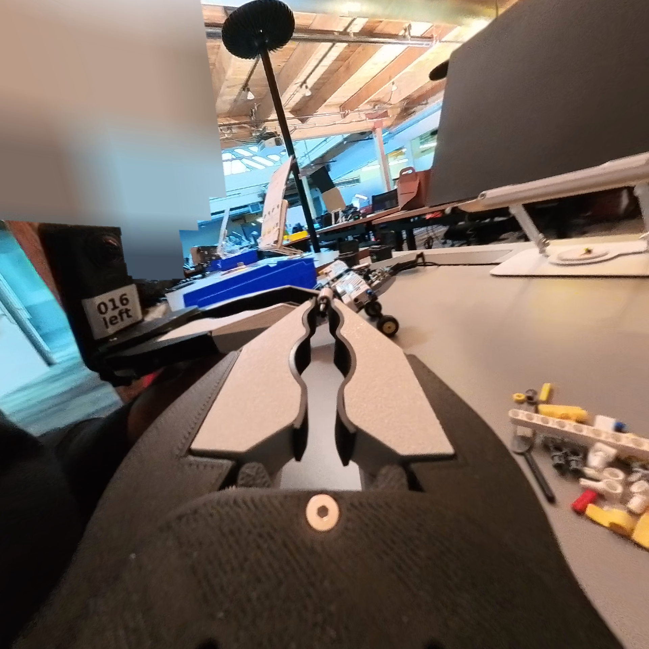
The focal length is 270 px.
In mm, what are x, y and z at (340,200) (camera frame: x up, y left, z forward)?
(1323, -167, 2900)

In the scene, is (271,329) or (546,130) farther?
(546,130)

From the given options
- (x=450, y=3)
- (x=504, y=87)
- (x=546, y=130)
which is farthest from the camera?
(x=450, y=3)

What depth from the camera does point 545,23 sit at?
1.265 ft

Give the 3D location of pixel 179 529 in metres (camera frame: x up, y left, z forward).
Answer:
(-0.036, 0.025, 0.048)

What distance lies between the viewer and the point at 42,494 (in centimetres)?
17.0

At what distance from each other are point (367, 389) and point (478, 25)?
17.278ft

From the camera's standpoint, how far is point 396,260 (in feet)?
2.32

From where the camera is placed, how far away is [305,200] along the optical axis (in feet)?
5.75

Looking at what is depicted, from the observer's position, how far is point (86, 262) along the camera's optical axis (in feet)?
0.57

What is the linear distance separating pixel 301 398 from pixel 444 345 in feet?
0.96

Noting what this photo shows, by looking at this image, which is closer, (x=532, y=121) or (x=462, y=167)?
(x=532, y=121)

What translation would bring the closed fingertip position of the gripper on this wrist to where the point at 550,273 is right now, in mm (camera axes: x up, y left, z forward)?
(66, -356, 276)

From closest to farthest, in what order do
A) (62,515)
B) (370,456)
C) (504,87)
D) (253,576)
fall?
(253,576) < (370,456) < (62,515) < (504,87)

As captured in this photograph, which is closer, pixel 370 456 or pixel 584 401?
pixel 370 456

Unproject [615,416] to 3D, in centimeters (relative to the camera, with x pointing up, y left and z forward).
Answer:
(-6.3, -20.0, 18.7)

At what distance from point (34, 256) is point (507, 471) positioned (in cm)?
208.1

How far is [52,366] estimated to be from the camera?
12.963 feet

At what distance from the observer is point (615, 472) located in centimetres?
15.0

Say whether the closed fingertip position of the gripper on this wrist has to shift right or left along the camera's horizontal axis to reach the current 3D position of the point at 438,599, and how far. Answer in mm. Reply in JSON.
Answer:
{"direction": "right", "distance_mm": 17}

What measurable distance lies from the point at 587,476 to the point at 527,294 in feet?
1.00

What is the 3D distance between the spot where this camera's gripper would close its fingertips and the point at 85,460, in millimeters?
215

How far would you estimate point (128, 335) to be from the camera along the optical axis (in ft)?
0.63

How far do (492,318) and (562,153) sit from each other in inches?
9.63

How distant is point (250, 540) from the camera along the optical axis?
4.6 centimetres

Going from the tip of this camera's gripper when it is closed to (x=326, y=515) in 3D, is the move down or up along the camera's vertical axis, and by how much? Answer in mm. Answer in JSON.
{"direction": "down", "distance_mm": 51}

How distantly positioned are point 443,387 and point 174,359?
14.2 cm
